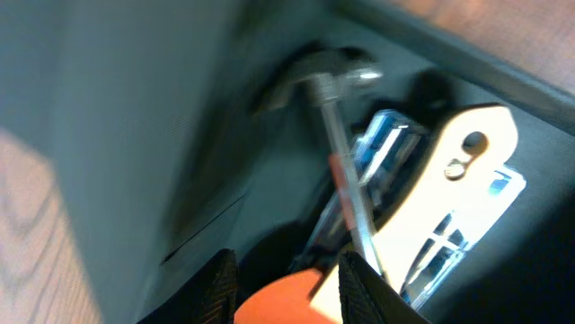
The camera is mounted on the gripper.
- how do i move the hand so it points straight at the hammer, left/right and up/down
I need it in metres. Just the number. Count right and up as positive.
= (+0.017, +0.047)
- Teleop check — nudging the hand 0.1 meters forward, would it still be short of the hammer? Answer yes or no.
= no
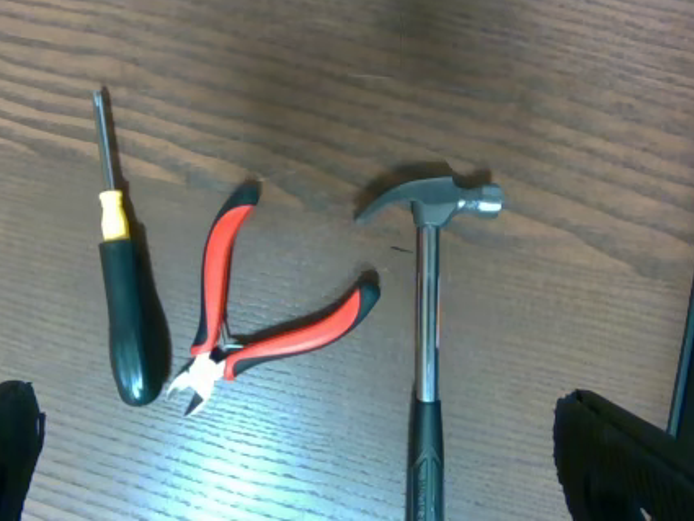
- Teleop check — nudging the hand 0.048 meters forward, would it still be short of the screwdriver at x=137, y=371? Answer yes or no.
= yes
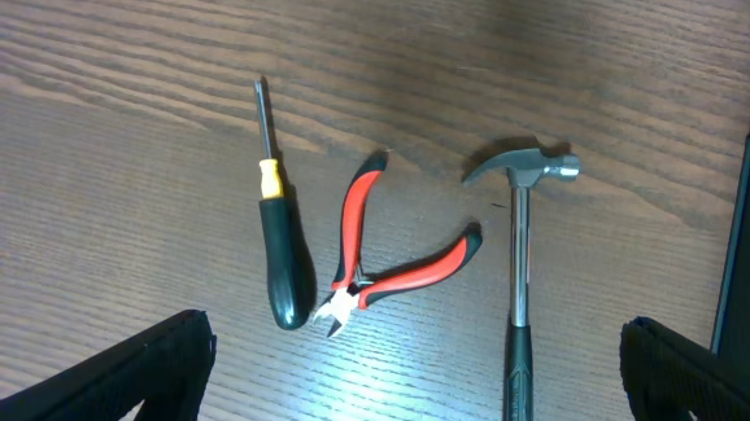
- Teleop check — nudging the hand 0.05 meters forward, would it still be short of the screwdriver? Answer yes or no.
= yes
